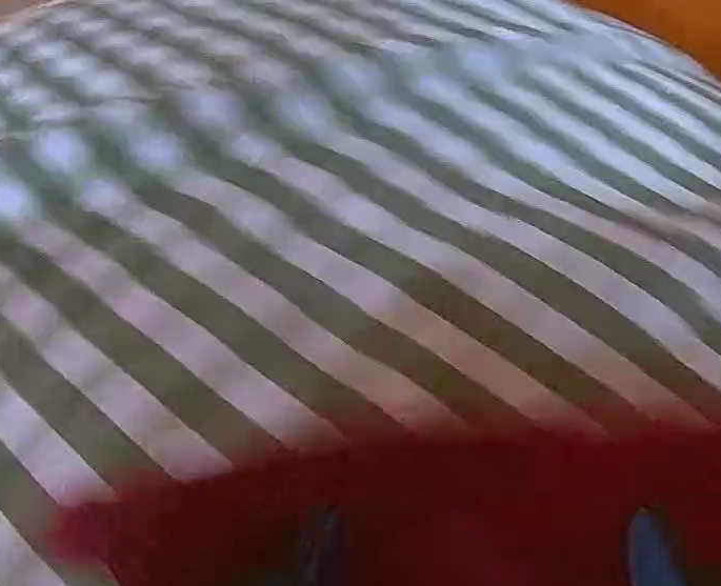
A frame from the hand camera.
Q: Give me the depth of the point at column 214, row 94. (Unit: centimeters)
A: 28.0 cm.
Q: Along the viewing direction, how far away is the point at column 340, row 27? (Unit: centimeters)
A: 32.6 cm.
Q: How long would a straight line from the point at column 473, row 462 to the point at column 73, row 325 be? (Unit: centimeters)
A: 13.1 cm.
Q: Give me the depth of the point at column 349, row 108. (Unit: centimeters)
A: 28.2 cm.
